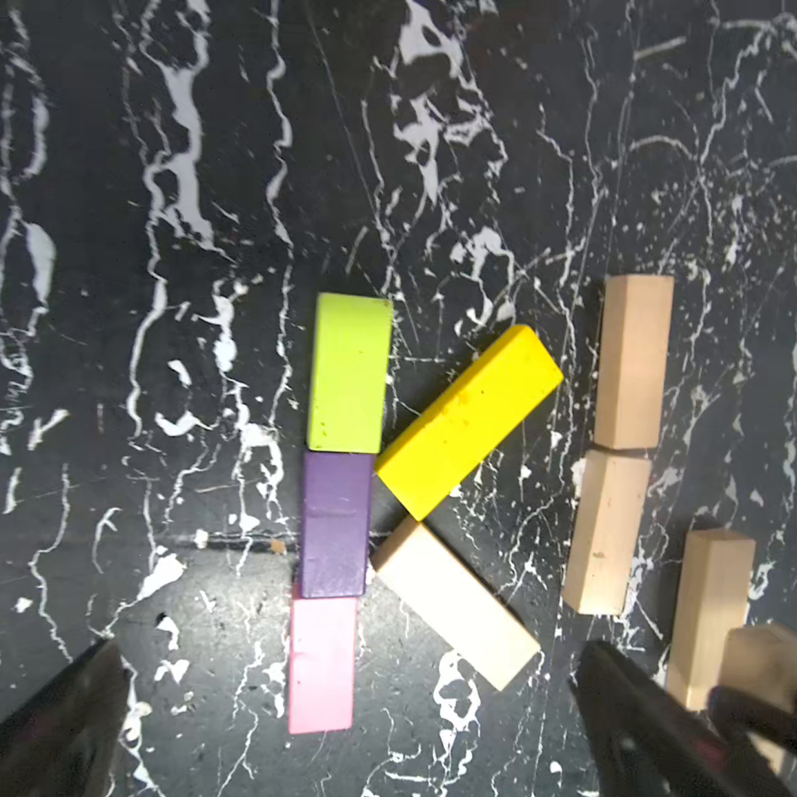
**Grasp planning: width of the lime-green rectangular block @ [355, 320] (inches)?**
1.2

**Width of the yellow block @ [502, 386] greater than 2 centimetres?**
Yep

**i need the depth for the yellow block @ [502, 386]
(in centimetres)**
20.4

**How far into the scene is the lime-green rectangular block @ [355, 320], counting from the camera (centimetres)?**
18.8

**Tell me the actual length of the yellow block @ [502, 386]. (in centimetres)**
9.0

